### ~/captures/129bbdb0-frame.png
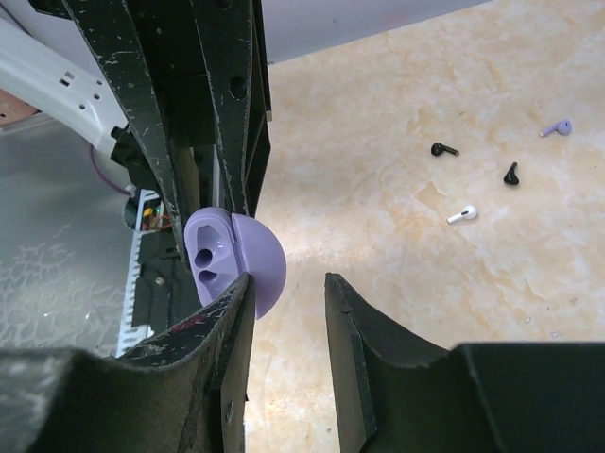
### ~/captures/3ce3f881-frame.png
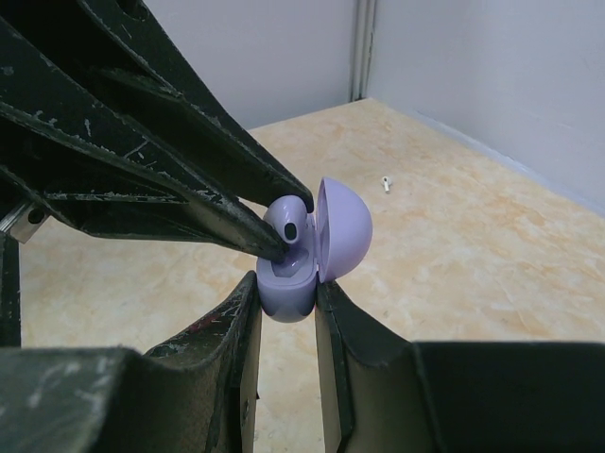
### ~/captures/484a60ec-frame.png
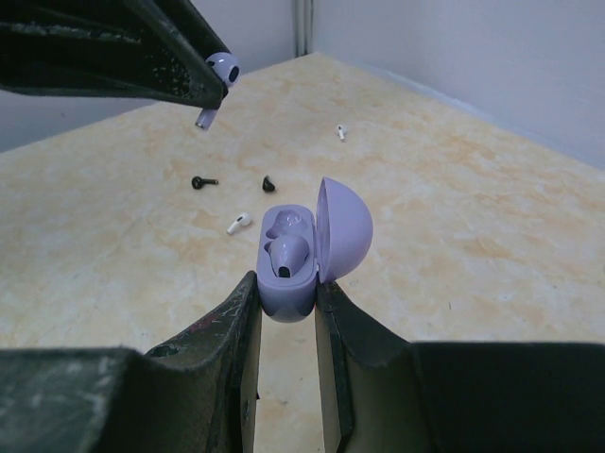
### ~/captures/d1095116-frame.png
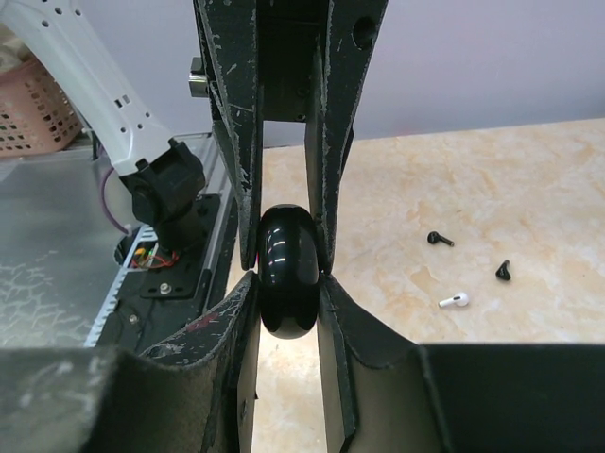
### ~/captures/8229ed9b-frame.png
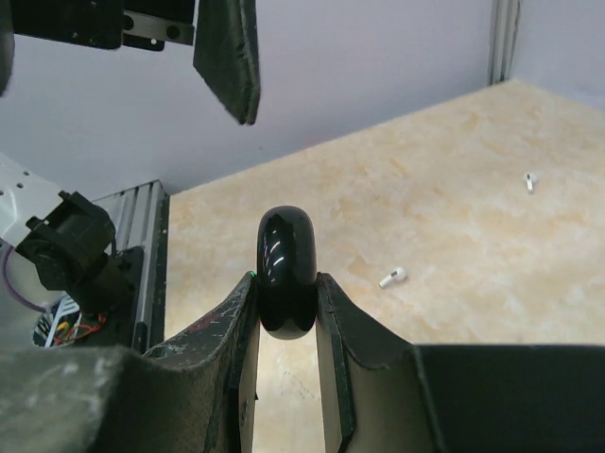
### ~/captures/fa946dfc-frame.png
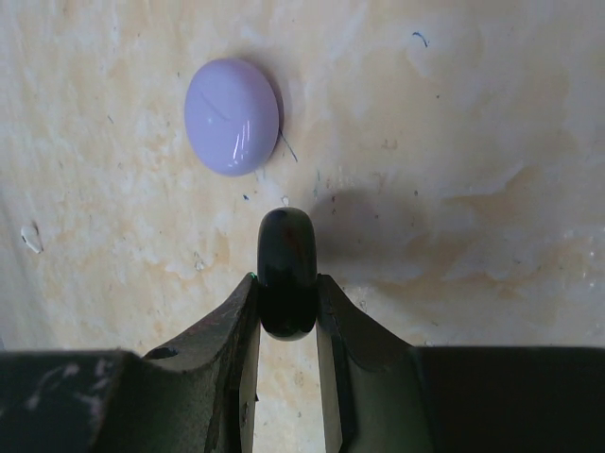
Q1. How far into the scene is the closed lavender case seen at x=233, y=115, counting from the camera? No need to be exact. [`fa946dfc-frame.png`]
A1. Close to 145mm.

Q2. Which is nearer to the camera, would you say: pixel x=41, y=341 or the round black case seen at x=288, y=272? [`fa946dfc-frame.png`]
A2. Should be the round black case seen at x=288, y=272.

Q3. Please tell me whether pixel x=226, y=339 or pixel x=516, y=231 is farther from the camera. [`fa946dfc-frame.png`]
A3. The farther one is pixel x=516, y=231.

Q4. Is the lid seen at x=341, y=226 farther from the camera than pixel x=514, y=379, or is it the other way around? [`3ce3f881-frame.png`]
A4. The more distant is the lid seen at x=341, y=226.

